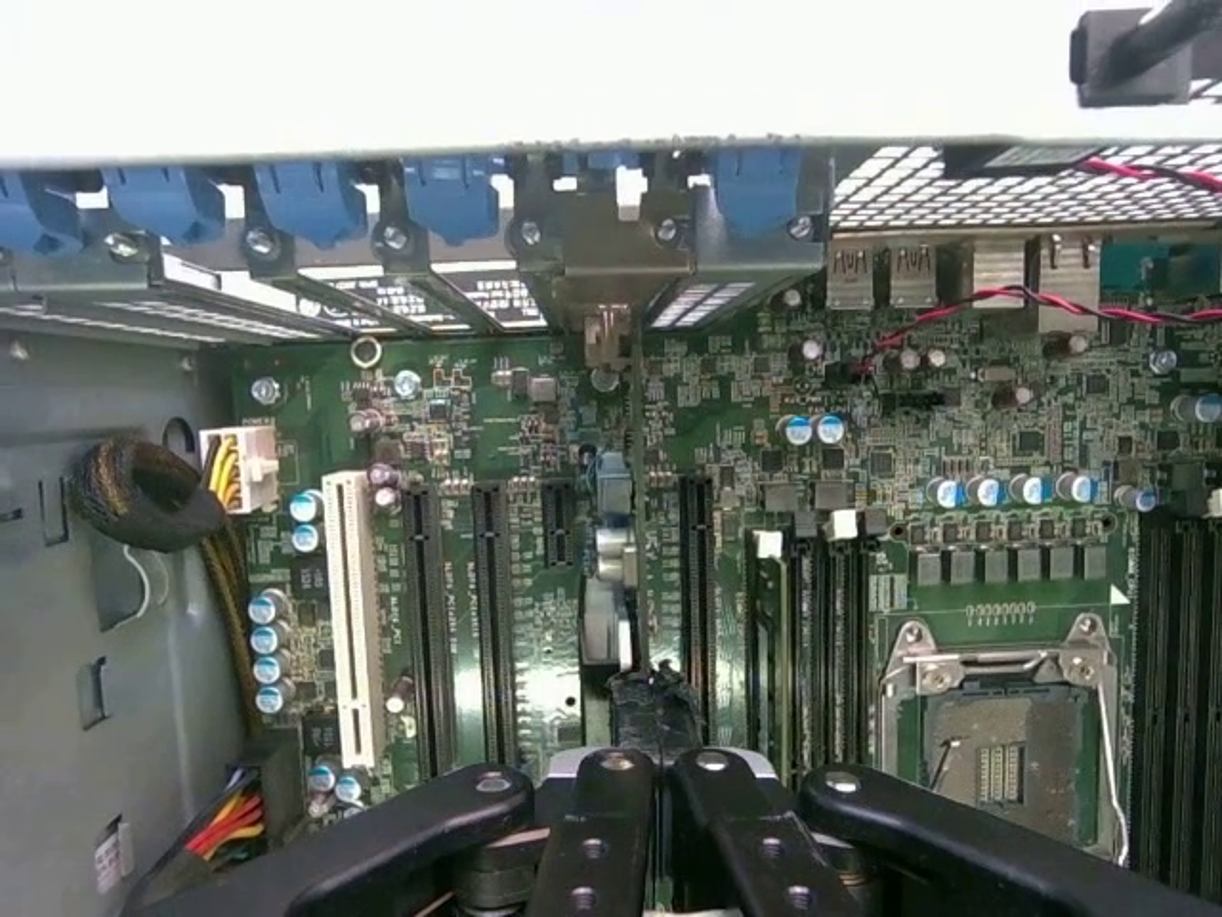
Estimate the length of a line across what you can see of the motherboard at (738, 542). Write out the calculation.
Physical size ≈ 27.6 cm
Edges: (249, 518), (1143, 562)
Size in the image = √((1143 - 249)² + (562 - 518)²) = 895 px
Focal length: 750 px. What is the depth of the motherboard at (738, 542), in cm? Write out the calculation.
Distance from the camera = focal length × physical size / size in the image = 750 × 27.6 / 895 = 23.1 cm
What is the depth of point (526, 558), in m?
0.23
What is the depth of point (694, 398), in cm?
22.4
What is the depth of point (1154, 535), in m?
0.23
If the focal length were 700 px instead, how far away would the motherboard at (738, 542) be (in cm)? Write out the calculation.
Distance from the camera = focal length × physical size / size in the image = 700 × 27.6 / 895 = 21.6 cm
